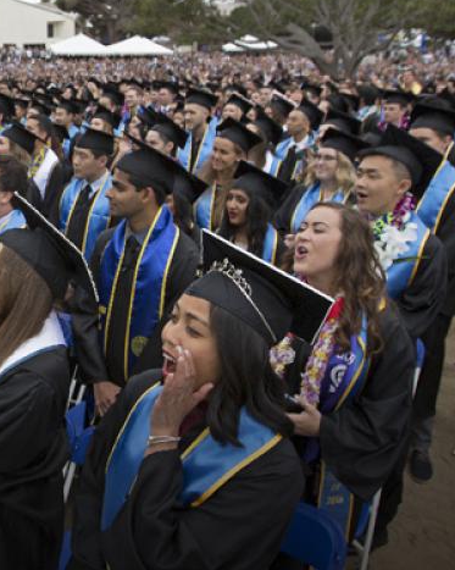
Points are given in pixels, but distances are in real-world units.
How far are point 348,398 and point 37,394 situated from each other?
1.31m

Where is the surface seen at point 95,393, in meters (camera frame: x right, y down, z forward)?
(-0.71, 0.58, 3.53)

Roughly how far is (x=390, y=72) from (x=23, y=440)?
100 ft

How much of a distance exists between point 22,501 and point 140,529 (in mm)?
695

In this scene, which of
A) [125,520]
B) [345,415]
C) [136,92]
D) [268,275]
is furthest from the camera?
[136,92]

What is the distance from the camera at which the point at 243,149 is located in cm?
563

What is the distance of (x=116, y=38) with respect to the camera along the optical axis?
68.8 m

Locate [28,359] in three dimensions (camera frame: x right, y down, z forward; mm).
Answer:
(-642, 239, 2086)

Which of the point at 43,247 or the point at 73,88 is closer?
the point at 43,247

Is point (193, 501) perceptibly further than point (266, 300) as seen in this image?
No

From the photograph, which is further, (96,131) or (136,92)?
(136,92)

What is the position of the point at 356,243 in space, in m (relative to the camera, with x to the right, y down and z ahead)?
(0.53, -0.17, 2.67)

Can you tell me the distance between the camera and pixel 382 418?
2.71 m

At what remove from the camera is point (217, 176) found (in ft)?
18.0

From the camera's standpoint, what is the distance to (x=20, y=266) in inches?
87.2

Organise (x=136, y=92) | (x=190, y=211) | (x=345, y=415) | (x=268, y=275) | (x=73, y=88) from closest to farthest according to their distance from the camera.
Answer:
1. (x=268, y=275)
2. (x=345, y=415)
3. (x=190, y=211)
4. (x=136, y=92)
5. (x=73, y=88)

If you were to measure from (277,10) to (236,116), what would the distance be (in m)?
20.4

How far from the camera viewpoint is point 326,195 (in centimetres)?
489

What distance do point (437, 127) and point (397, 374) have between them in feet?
10.8

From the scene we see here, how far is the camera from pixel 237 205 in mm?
4298

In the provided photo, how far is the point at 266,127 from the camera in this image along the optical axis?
7.49 meters

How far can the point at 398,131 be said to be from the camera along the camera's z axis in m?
3.92

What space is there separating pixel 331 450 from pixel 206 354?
3.58ft
